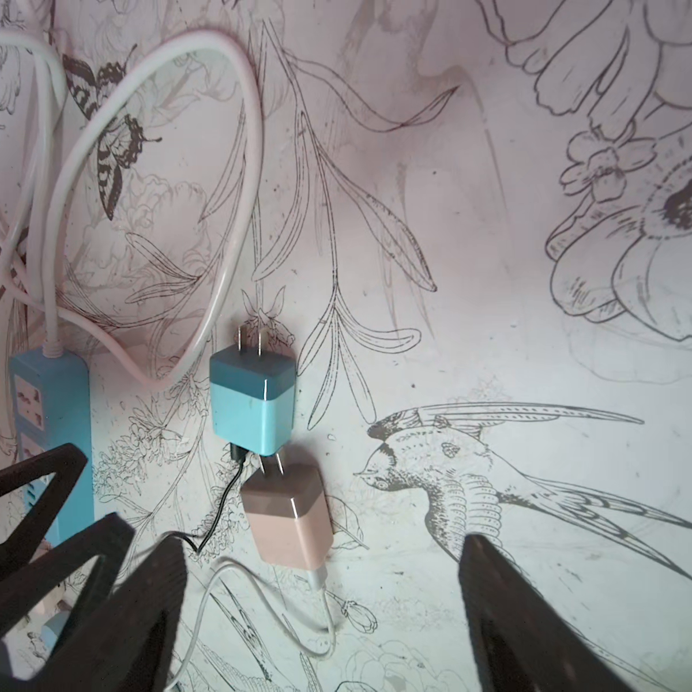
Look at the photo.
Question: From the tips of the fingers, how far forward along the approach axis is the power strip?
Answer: The power strip is 17.1 centimetres ahead.

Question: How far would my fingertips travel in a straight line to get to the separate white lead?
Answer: Approximately 18.2 centimetres.

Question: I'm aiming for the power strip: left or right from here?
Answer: The power strip? left.

